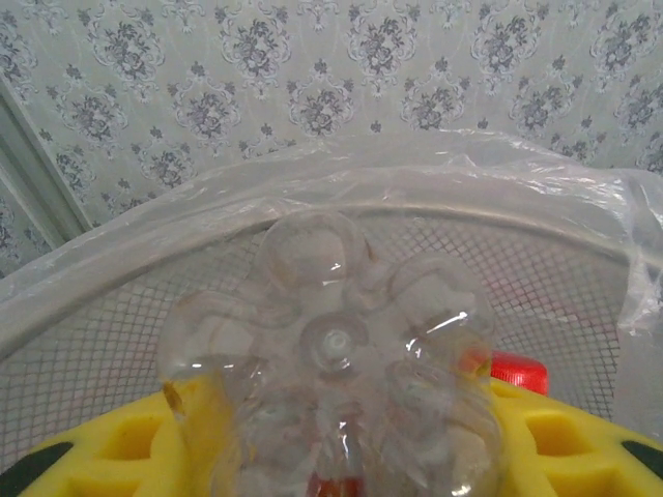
| the spot at <497, 39> z-depth | 37.4 centimeters |
| distance from camera to the spot at <285, 15> | 35.1 centimeters |
| farthest of the spot at <134, 71> and the spot at <587, 428> | The spot at <134, 71> |
| camera depth of the spot at <125, 129> | 42.2 centimeters |
| camera range to the spot at <503, 414> | 6.8 centimeters |
| the spot at <593, 105> depth (from camera) | 42.6 centimeters |
